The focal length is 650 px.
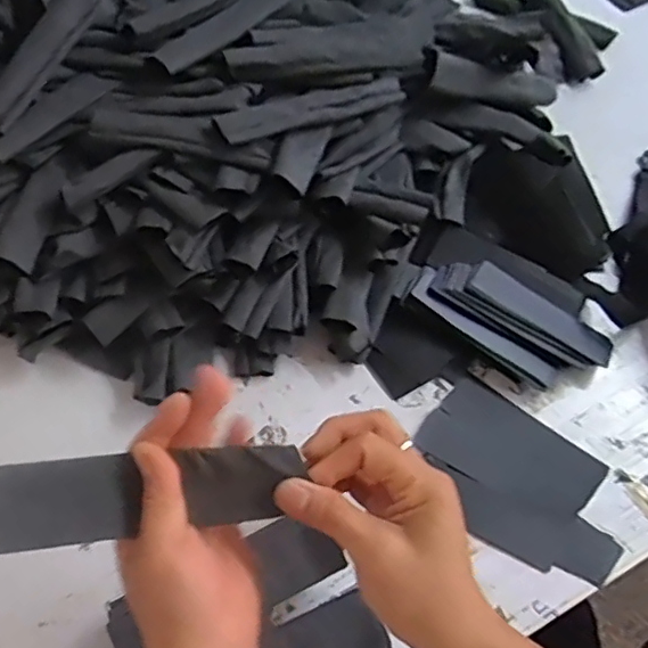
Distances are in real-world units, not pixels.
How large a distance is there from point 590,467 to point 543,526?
0.257ft

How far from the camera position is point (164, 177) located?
1.971 feet

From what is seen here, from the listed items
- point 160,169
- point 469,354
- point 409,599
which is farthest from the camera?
point 469,354

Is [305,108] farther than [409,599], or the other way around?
[305,108]

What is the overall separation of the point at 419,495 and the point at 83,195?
15.73 inches

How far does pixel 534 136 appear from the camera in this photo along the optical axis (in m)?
0.75

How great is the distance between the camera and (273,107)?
2.091 ft

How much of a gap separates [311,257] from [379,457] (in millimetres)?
346

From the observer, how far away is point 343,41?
682mm

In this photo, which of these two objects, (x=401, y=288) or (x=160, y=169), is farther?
(x=401, y=288)

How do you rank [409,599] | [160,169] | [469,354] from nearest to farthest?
[409,599] → [160,169] → [469,354]

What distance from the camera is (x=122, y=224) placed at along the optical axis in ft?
1.94

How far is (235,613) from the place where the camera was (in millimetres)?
321

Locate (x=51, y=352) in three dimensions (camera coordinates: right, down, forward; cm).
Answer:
(-27.5, 2.9, 62.5)

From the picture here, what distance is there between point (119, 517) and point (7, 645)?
0.906ft

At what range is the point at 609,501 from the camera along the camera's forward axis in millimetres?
610

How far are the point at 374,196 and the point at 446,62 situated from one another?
0.15 metres

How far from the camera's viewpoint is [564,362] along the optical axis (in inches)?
26.10

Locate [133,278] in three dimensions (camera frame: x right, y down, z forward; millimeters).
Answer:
(-184, -43, 613)

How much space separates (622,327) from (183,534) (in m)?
0.53

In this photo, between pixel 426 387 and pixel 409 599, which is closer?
pixel 409 599

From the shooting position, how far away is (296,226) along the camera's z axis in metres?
0.64

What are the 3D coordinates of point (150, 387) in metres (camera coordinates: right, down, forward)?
(-0.162, 0.060, 0.586)
